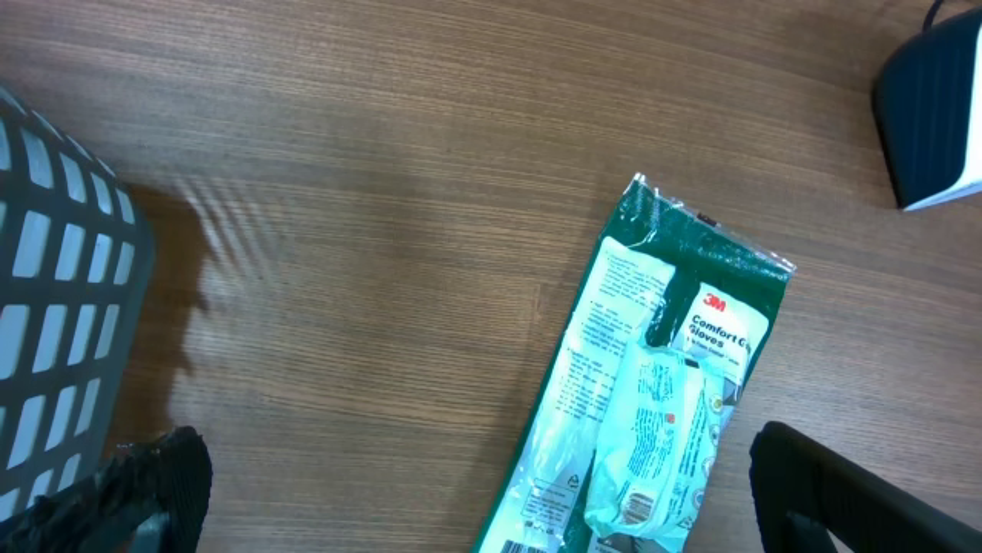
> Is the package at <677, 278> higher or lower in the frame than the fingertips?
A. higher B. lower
A. higher
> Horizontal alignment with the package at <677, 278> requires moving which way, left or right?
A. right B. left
A. right
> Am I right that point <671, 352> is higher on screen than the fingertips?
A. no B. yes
B. yes
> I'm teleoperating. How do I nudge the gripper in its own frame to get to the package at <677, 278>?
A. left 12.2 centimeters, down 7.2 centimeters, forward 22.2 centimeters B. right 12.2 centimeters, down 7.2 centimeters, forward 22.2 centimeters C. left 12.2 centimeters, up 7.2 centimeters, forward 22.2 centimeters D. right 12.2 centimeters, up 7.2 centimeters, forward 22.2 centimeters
B. right 12.2 centimeters, down 7.2 centimeters, forward 22.2 centimeters
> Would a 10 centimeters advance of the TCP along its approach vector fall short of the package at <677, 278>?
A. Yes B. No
A. Yes
